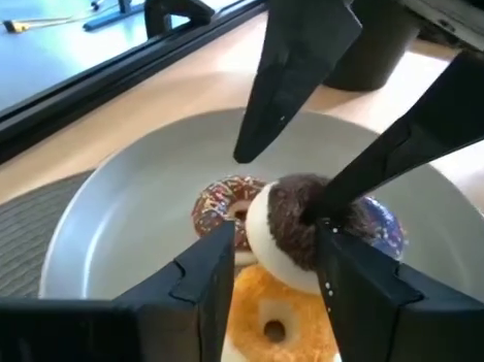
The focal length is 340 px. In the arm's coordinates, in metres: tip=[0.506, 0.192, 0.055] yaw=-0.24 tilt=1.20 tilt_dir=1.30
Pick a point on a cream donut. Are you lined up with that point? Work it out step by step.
Cream donut: pixel (279, 236)
Where the gripper would land if lowered vertically: (270, 253)
Offset right in the image ~ 0.003 m
Offset up in the image ~ 0.005 m
Image right, in the arm's axes = (cos(yaw), sin(yaw)) = (cos(-0.24), sin(-0.24)) = (0.971, -0.238)
Image up, in the arm's axes = (-sin(yaw), cos(yaw)) = (0.238, 0.971)
Move = offset right * image right + offset up * image up = 0.003 * (0.971, -0.238) + 0.005 * (0.238, 0.971) = (0.004, 0.004) m
New position = tip + move = (0.506, 0.192) + (0.004, 0.004) = (0.510, 0.196) m
Distance to move = sqrt(0.004**2 + 0.004**2) = 0.006 m
Lined up (within 0.02 m)? 0.006 < 0.02, so yes
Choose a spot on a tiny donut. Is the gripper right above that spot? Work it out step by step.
Tiny donut: pixel (224, 200)
Where the gripper would land if lowered vertically: (270, 253)
Offset right in the image ~ -0.017 m
Offset up in the image ~ 0.042 m
Image right, in the arm's axes = (cos(yaw), sin(yaw)) = (cos(-0.24), sin(-0.24)) = (0.971, -0.238)
Image up, in the arm's axes = (-sin(yaw), cos(yaw)) = (0.238, 0.971)
Move = offset right * image right + offset up * image up = -0.017 * (0.971, -0.238) + 0.042 * (0.238, 0.971) = (-0.007, 0.045) m
New position = tip + move = (0.506, 0.192) + (-0.007, 0.045) = (0.499, 0.237) m
Distance to move = sqrt((-0.007)**2 + 0.045**2) = 0.046 m
Lined up (within 0.02 m)? 0.046 >= 0.02, so no
